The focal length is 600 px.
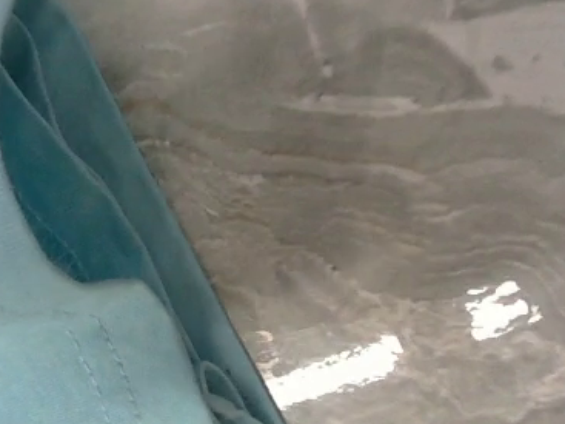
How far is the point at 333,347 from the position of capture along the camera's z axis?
12.7 cm

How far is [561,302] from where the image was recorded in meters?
0.123

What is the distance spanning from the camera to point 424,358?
0.414 ft

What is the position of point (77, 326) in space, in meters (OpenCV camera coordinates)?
(-0.036, 0.020, 0.106)

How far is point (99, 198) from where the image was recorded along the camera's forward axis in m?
0.114

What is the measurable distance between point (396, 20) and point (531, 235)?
0.163 ft

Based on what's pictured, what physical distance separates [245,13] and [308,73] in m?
0.015

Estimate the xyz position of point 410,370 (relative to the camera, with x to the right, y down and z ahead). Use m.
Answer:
(0.028, 0.034, 0.127)

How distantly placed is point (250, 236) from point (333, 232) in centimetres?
1.7

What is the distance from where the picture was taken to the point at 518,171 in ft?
0.385

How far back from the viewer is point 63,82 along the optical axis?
113 mm

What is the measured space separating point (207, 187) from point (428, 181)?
44mm

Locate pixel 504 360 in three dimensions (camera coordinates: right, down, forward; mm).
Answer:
(48, 32, 126)

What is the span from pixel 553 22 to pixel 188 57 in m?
0.067

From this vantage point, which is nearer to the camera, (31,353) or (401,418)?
(31,353)

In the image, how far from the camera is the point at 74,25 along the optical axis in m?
0.113

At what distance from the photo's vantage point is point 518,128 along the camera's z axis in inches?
4.55

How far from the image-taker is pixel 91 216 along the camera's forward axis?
0.114 metres

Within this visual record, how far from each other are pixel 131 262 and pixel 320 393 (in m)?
0.050
